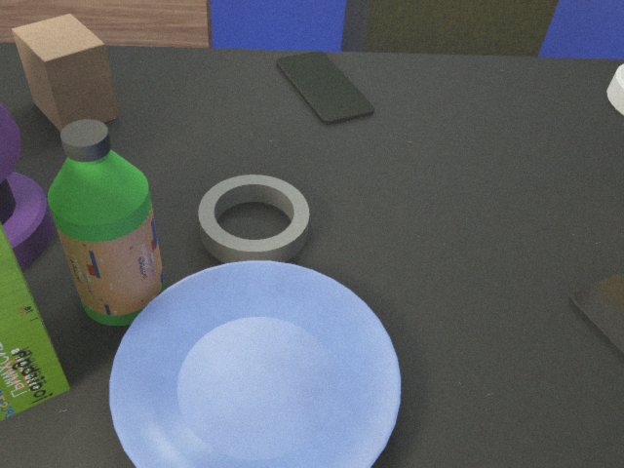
- Pick the nearer of the box near 66,70 and the surface at 4,154.
A. the box near 66,70 B. the surface at 4,154
- B
- How far does the camera sit from the phone near 325,88?
A. 748 millimeters B. 434 millimeters
- A
- Please report the distance between the lens and the bottle near 105,226.
A. 237 millimeters B. 410 millimeters
- B
- Which is the closer of the two, the surface at 517,197 or the surface at 32,364?
A. the surface at 32,364 B. the surface at 517,197
- A
- Distance between the box near 66,70 and the bottle near 105,226 please
A. 1261 millimeters B. 280 millimeters C. 595 millimeters
- B
- What's the camera's distance to the surface at 90,293?
A. 219 millimeters B. 465 millimeters C. 987 millimeters
- B
- Could you tell me how far apart the phone near 325,88 and the surface at 32,364 really are?
A. 75 millimeters B. 260 millimeters C. 140 millimeters D. 484 millimeters
- D
